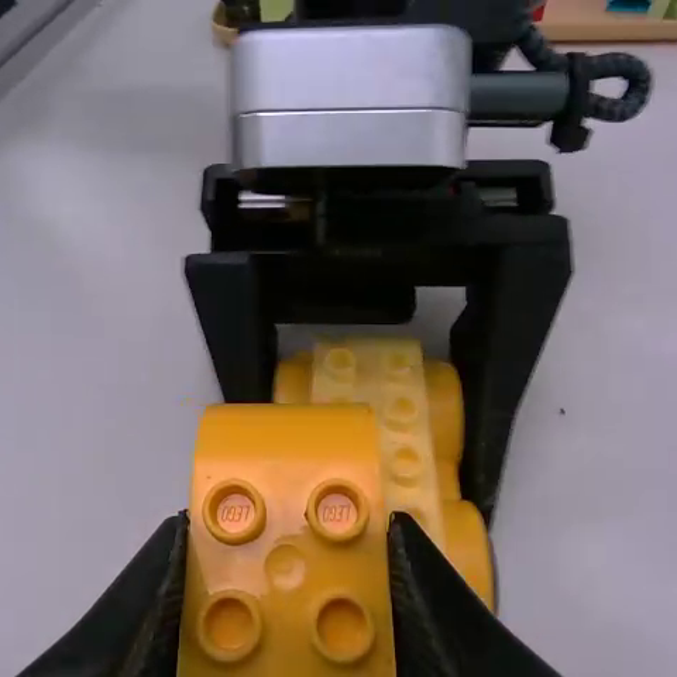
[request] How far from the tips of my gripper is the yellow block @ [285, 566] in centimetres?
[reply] 0.8
